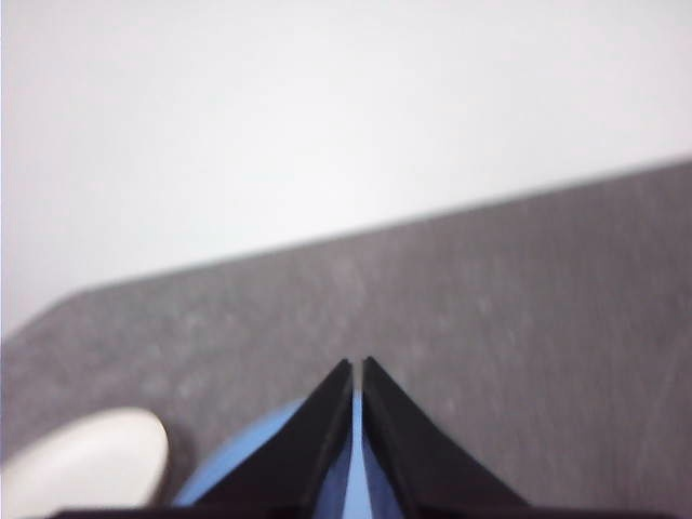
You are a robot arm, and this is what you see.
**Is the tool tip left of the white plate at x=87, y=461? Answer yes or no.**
No.

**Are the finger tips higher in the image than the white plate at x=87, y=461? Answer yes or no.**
Yes.

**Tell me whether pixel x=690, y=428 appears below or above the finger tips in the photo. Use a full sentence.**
Pixel x=690, y=428 appears below the finger tips in the photo.

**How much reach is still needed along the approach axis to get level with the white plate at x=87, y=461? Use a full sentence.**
The approach-axis offset between the TCP and the white plate at x=87, y=461 is 0.25 metres.

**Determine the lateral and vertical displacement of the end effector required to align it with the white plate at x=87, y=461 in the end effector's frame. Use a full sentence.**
The alignment correction needed for the white plate at x=87, y=461 in gripper coordinates is 0.25 metres left and 0.27 metres down.

